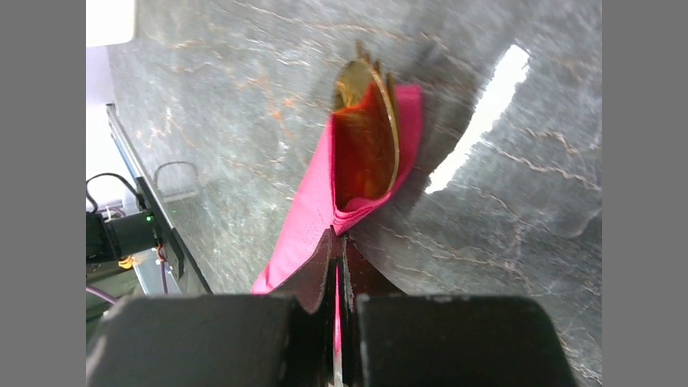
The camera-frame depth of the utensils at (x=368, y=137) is 139 millimeters.
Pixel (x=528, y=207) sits 105 millimeters from the camera.
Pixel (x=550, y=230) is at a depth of 102 millimeters.
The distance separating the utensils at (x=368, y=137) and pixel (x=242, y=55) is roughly 128 millimeters.
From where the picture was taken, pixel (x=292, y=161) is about 200 millimeters away.
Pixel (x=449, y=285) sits 136 millimeters from the camera.
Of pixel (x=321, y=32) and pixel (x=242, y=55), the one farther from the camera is pixel (x=242, y=55).
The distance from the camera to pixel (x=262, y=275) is 243 millimeters.
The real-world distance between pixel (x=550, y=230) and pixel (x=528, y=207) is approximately 10 millimeters.
